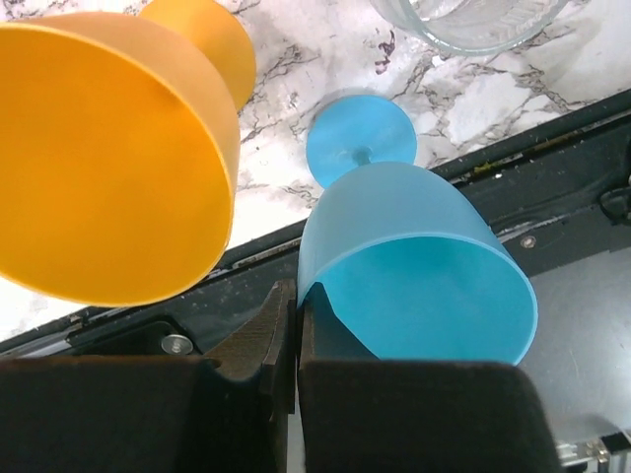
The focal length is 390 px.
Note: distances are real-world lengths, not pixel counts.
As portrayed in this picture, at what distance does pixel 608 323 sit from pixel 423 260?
0.357m

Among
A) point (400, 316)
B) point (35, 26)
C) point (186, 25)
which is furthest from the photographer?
point (186, 25)

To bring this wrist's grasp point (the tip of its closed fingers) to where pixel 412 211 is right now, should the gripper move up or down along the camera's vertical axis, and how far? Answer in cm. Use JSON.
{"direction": "up", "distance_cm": 2.8}

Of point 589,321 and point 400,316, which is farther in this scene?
point 589,321

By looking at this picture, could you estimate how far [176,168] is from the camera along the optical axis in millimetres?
175

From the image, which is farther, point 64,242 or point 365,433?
point 64,242

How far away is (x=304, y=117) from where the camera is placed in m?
0.262

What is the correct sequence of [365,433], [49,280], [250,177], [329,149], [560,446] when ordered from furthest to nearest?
[560,446], [250,177], [329,149], [49,280], [365,433]

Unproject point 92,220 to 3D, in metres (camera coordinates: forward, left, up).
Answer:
(0.140, 0.083, 0.008)

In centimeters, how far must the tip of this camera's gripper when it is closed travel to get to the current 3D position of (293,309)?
3.8

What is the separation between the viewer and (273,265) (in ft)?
1.111

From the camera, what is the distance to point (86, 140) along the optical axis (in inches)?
5.96

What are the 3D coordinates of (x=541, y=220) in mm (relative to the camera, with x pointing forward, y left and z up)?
(326, -190, 18)

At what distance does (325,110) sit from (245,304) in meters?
0.197

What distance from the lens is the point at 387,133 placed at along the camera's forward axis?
260mm

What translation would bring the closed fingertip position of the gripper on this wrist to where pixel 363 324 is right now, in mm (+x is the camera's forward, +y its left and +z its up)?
(27, -27, -19)

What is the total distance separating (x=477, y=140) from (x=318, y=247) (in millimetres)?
208

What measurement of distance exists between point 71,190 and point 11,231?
0.086 feet

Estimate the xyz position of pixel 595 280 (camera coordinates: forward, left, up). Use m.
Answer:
(0.372, -0.269, -0.038)

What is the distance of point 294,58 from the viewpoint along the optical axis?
0.787ft

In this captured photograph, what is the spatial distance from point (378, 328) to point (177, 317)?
25.4cm

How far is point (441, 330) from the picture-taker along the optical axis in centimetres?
16.3

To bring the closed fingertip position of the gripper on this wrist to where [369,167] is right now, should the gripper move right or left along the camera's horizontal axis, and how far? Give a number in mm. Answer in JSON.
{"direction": "right", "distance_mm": 27}

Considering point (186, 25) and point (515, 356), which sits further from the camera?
point (186, 25)

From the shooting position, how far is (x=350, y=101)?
9.84 inches

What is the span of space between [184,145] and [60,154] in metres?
0.055

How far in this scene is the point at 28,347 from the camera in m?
0.381
